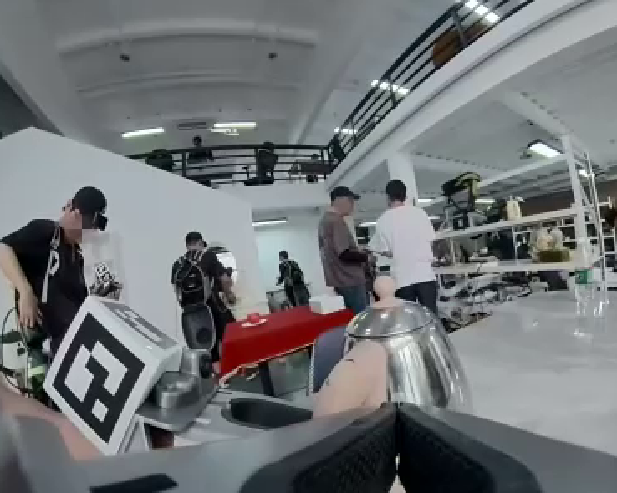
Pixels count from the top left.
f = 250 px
Query: More than 0.9 meters between the camera and pixel x=554, y=99? Write 1 for yes and 0 for no.
Result: 1
Query: At what distance from the camera does pixel x=285, y=366 appear? Give it in metres. No need to be exact.
Result: 2.9 meters.
Query: How much farther off is pixel x=350, y=92 than pixel x=505, y=396? Give it in metres. No need to be exact.
Result: 6.0 meters.
